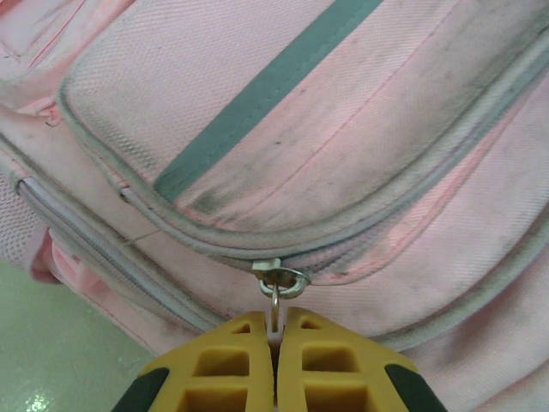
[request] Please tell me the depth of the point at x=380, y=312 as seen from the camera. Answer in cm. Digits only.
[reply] 11.4
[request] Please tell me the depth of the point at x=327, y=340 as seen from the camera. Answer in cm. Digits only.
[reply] 7.3
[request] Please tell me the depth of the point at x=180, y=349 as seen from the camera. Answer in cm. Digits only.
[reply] 7.1
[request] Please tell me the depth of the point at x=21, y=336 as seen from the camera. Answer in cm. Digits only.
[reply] 21.1
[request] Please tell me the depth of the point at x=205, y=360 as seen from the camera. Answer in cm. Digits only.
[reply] 7.0
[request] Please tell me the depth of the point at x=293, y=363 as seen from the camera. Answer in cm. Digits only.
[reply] 6.5
